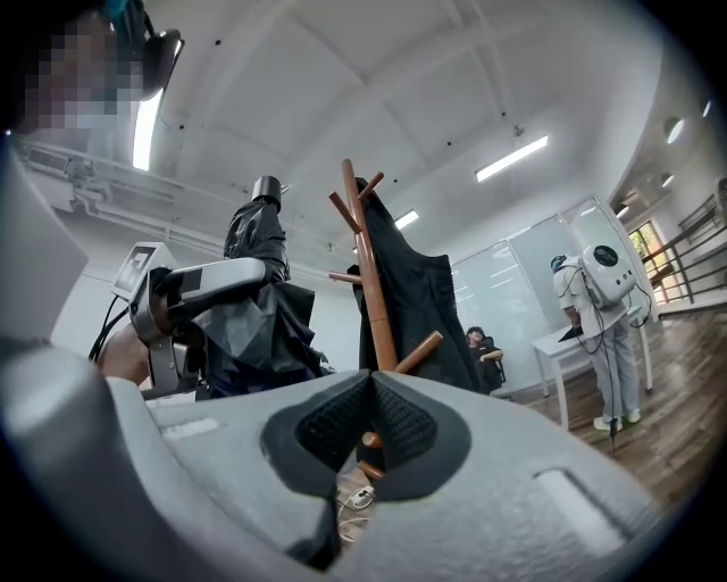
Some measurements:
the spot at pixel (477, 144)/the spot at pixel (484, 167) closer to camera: the spot at pixel (484, 167)
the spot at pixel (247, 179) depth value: 7.0 feet
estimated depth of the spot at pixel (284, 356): 0.4 feet
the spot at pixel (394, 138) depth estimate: 6.8 feet
